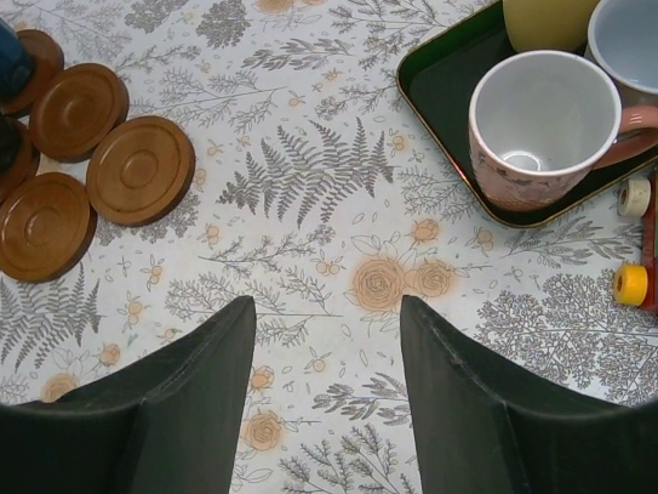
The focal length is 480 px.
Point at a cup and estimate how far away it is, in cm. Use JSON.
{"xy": [547, 118], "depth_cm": 32.0}
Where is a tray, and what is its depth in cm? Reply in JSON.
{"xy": [440, 73], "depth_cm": 40.7}
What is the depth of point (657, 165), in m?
0.34
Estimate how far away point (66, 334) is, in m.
0.42
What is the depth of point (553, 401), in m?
0.07
